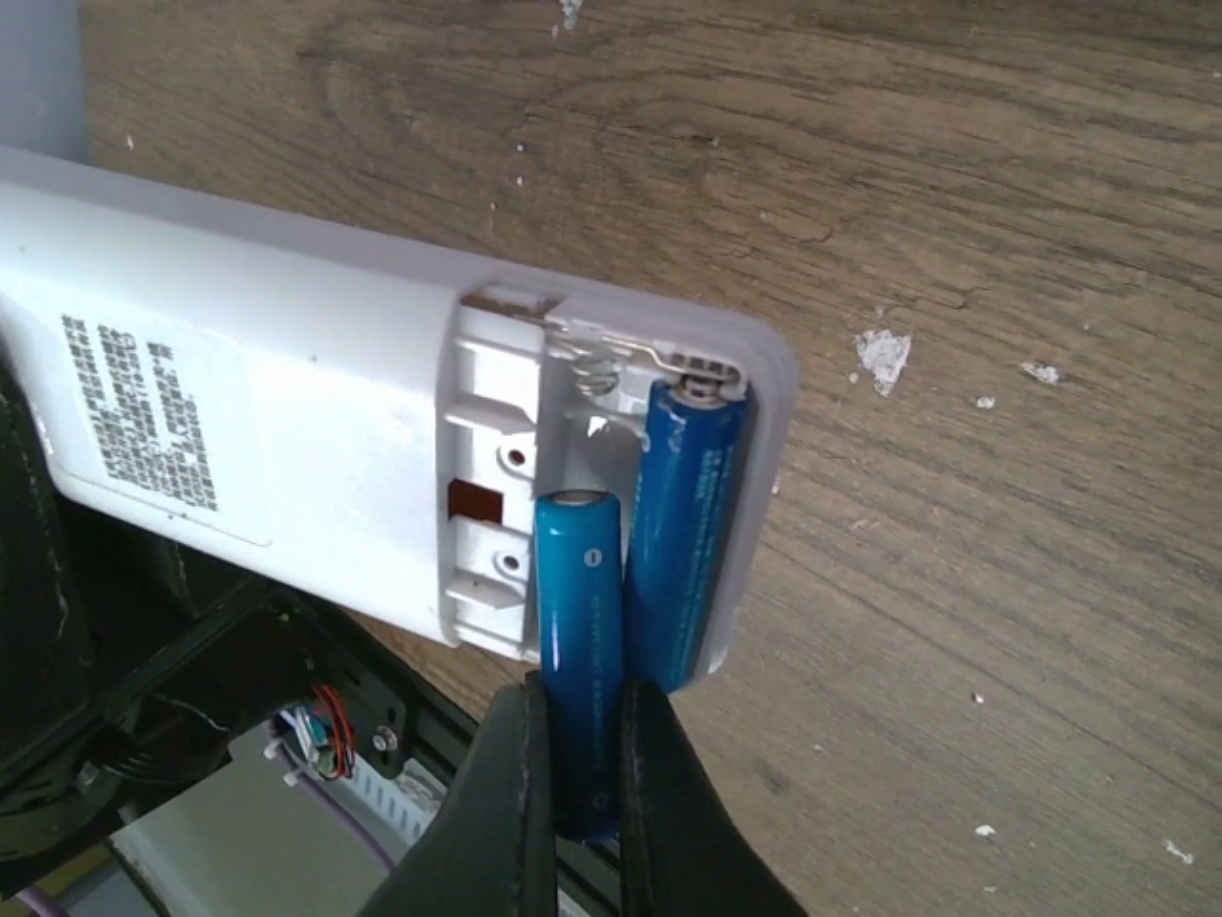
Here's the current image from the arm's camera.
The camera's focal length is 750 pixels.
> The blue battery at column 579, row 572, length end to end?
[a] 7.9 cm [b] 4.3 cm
b
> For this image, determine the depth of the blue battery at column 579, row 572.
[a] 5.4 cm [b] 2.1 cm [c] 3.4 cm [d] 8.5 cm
d
